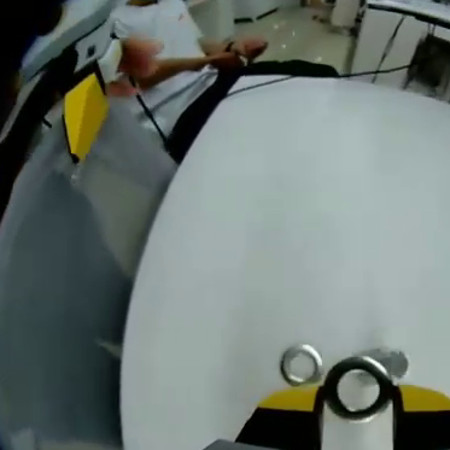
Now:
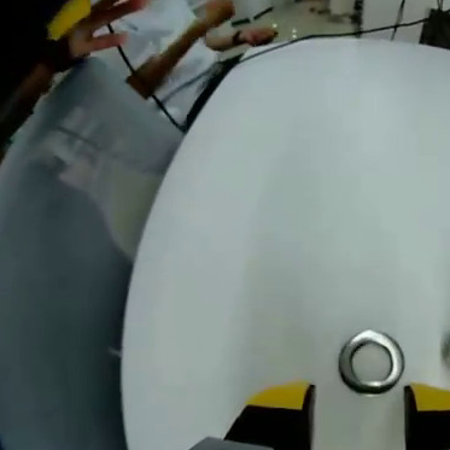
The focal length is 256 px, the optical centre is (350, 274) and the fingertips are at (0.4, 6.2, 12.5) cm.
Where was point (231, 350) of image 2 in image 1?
[220, 359]
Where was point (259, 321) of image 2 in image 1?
[242, 336]
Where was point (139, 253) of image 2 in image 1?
[140, 269]
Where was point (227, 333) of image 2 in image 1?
[217, 344]
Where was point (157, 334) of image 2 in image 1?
[157, 339]
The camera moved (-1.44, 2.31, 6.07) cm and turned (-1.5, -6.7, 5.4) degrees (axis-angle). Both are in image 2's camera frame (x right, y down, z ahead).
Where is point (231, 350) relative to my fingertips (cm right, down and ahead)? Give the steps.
In image 1: (220, 359)
Lens distortion: too large to triangulate
Depth by eye ≈ 13.4 cm
Right of the camera ≈ -7.0 cm
Down from the camera ≈ 4.5 cm
Offset = (right, down, depth) - fingertips = (-7.0, 4.5, 13.4) - (0.4, 6.2, 12.5) = (-7.4, -1.7, 0.9) cm
Between the fingers? no
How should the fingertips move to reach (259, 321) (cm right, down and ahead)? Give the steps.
In image 1: (242, 336)
Lens distortion: too large to triangulate
Depth by eye ≈ 14.0 cm
Right of the camera ≈ -5.2 cm
Down from the camera ≈ 2.7 cm
Offset = (right, down, depth) - fingertips = (-5.2, 2.7, 14.0) - (0.4, 6.2, 12.5) = (-5.6, -3.5, 1.5) cm
Between the fingers? no
